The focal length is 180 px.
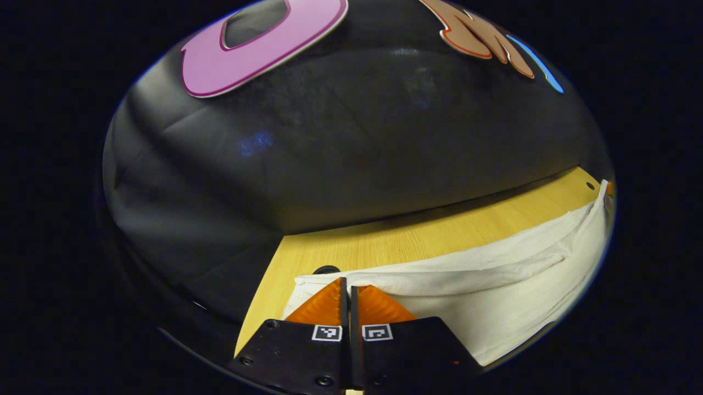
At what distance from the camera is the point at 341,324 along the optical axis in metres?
0.069

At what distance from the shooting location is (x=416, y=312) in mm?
125

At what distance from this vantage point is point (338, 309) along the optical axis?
85mm

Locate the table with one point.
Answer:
(385, 244)

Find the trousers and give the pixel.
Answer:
(495,286)

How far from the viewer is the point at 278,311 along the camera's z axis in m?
0.191

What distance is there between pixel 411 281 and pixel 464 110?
21.9 centimetres

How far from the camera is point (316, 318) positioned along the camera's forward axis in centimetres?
7.4

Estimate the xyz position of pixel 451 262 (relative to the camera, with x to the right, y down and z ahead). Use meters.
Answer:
(0.118, 0.083, 0.172)

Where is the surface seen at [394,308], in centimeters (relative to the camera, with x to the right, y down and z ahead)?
(2.6, 7.4, 8.6)

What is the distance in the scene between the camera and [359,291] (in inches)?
4.45

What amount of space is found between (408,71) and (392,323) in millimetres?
226

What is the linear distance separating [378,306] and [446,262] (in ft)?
0.418

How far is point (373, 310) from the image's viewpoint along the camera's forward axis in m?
0.086

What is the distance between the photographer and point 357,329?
0.217 ft
